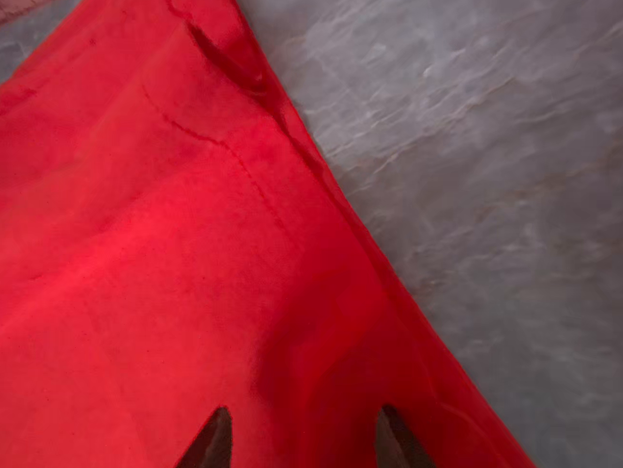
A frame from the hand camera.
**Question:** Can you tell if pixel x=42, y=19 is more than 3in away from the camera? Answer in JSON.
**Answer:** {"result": true}

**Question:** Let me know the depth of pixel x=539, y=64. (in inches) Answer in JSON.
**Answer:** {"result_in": 4}

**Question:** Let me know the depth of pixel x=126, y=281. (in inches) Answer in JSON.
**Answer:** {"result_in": 5}

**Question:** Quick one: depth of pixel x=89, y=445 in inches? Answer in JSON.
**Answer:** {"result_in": 4}

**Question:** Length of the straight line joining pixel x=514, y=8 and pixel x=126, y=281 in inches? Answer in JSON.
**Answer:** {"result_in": 6}

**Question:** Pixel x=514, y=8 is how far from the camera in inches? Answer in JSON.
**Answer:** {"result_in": 5}

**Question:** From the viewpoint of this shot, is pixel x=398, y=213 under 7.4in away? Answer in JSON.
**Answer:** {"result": true}

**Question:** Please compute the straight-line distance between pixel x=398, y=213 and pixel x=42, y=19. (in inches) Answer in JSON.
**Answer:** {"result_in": 9}

